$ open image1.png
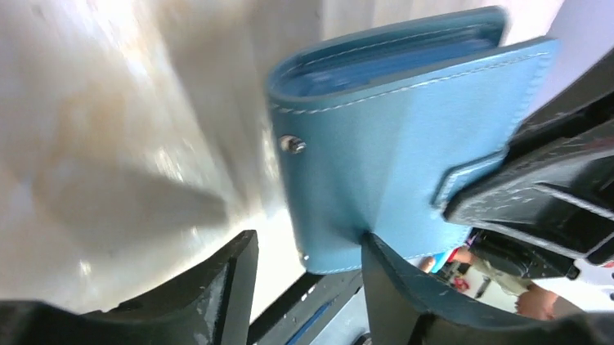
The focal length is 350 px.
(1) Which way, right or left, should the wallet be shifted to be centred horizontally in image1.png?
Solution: left
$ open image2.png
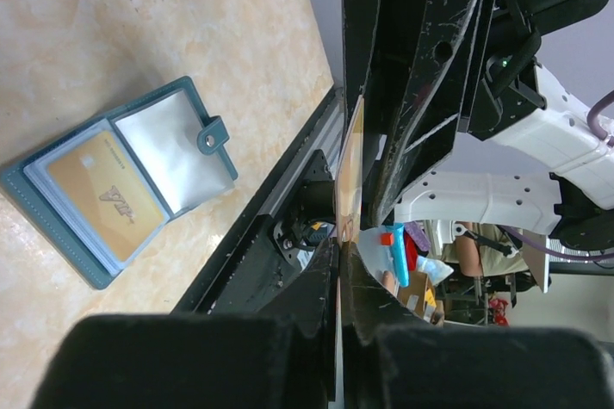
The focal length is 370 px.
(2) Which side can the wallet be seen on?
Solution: left
